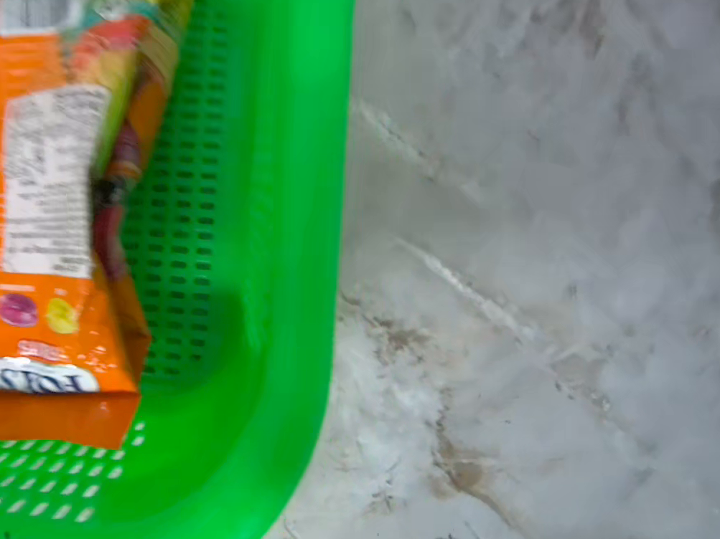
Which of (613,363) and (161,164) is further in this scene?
(613,363)

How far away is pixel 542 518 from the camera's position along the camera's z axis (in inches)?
8.86

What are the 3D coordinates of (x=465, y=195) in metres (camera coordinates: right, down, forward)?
(0.043, -0.030, 0.236)

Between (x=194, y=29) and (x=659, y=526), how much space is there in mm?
286

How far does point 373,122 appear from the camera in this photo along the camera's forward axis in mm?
234

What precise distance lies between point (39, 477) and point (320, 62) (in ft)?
0.486

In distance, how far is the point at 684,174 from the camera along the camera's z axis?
9.76 inches

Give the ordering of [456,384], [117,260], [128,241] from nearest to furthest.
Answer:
[117,260] < [128,241] < [456,384]

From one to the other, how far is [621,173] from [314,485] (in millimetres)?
184

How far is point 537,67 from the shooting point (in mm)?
246

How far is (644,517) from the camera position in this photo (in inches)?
9.07

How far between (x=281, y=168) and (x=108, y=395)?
0.325ft

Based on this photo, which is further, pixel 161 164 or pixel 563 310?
pixel 563 310

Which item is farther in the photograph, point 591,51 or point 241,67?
point 591,51

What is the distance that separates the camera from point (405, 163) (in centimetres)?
23.4

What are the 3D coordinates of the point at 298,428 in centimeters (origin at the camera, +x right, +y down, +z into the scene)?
(-1.7, 3.9, 12.4)

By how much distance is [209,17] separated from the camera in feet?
0.731

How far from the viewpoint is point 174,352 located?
207 mm

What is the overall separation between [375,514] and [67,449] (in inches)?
5.26

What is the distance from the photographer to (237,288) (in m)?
0.212

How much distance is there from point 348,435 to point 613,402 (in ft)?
0.364

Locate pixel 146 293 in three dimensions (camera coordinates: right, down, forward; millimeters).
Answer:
(-99, 10, 207)

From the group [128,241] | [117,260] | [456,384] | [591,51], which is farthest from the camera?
[591,51]
